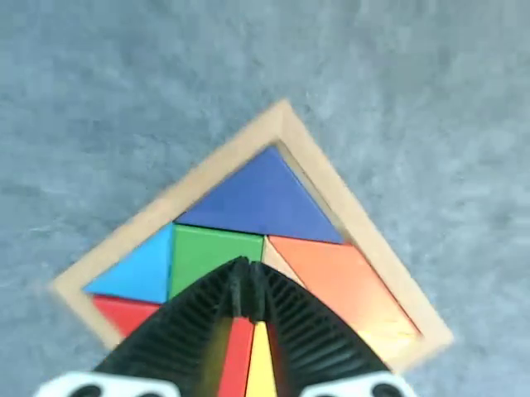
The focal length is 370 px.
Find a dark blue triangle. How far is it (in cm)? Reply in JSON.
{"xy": [262, 198], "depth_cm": 15.0}
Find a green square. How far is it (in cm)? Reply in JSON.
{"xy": [201, 248], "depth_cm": 15.0}
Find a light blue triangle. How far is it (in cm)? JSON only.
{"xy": [138, 277], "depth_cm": 15.3}
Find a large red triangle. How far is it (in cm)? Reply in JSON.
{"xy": [124, 313], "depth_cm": 15.7}
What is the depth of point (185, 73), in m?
0.143
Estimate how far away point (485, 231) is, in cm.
15.6
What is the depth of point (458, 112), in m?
0.145
